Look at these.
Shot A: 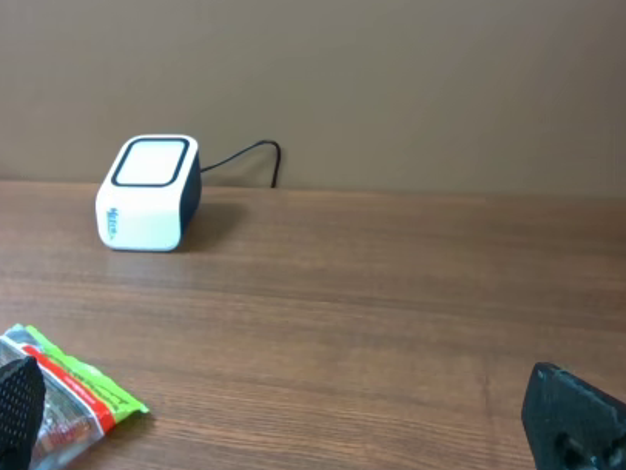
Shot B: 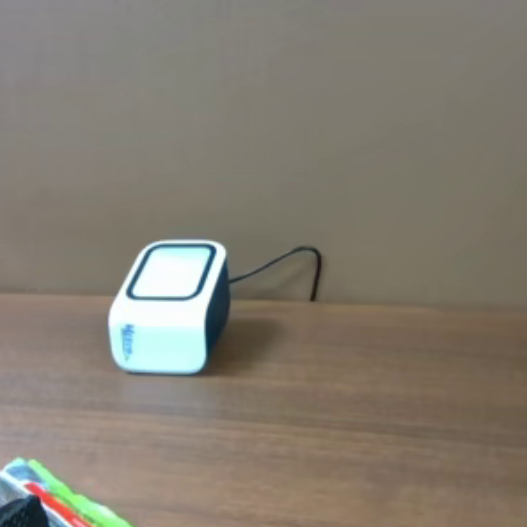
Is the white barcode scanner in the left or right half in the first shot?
left
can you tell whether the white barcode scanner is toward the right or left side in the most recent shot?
left
